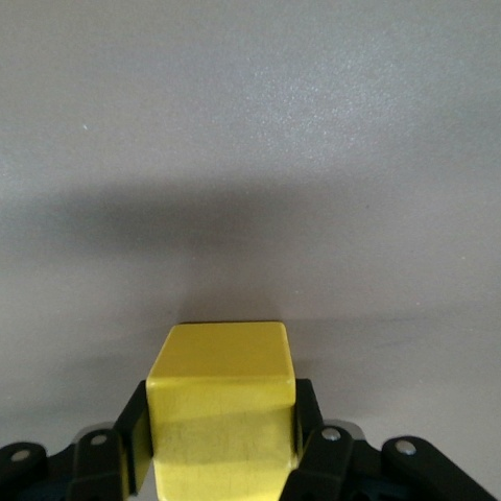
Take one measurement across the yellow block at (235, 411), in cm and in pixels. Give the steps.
Real size ≈ 4.7 cm
Opposite edges: (151, 413), (292, 411)
Size in the image = √((292 - 151)² + (413 - 411)²) = 141 px
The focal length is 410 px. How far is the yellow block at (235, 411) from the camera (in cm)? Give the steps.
Depth = focal length × real size / size in the image = 410 × 4.7 / 141 = 13.7 cm
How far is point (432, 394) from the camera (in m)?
0.184
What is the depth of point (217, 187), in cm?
16.6
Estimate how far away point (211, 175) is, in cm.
16.5
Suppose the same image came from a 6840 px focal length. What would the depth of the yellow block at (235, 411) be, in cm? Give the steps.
Depth = focal length × real size / size in the image = 6840 × 4.7 / 141 = 228.0 cm
